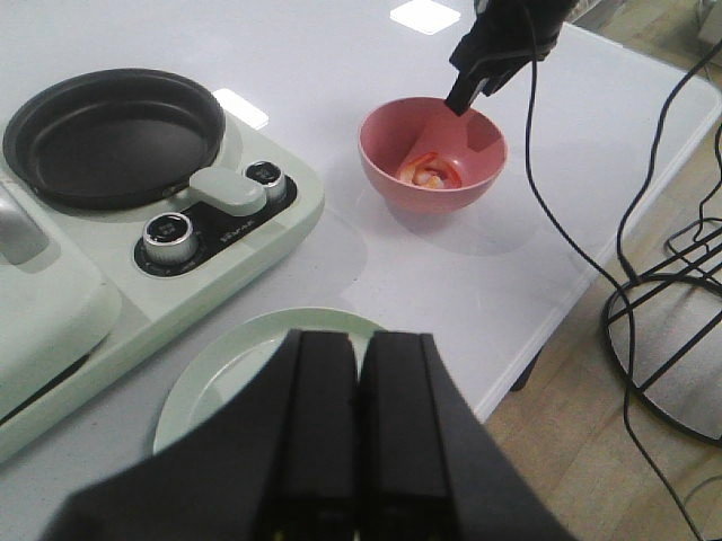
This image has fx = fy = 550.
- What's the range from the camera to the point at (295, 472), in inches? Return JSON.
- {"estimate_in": 3}
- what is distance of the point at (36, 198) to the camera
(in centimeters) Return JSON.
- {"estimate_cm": 42}
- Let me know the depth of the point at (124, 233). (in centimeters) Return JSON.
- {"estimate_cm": 40}
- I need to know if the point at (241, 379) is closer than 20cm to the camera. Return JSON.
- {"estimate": false}
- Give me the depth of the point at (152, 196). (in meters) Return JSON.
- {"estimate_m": 0.42}
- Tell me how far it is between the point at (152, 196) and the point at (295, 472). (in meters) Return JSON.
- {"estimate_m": 0.38}
